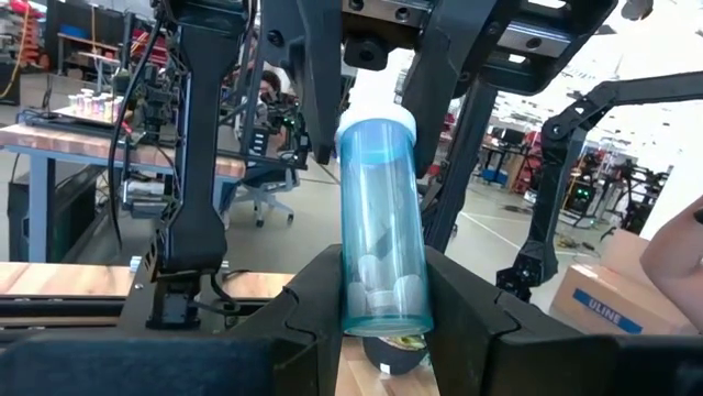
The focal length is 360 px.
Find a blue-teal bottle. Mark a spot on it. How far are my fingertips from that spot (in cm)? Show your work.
Where the fingertips would meet: pixel (386, 263), depth ≈ 11.0 cm
Blue-teal bottle: pixel (378, 229), depth ≈ 9.5 cm
Forward = object depth − fingertip depth = 9.5 − 11.0 = -1.5 cm
Right of the fingertips ≈ -0.4 cm
Down from the fingertips ≈ -1.2 cm
Total distance = √(forward² + right² + down²) = √((-1.5)² + (-0.4)² + (-1.2)²) = 2.0 cm
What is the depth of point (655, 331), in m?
2.160
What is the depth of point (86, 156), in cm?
122.8
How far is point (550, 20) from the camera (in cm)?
16.3
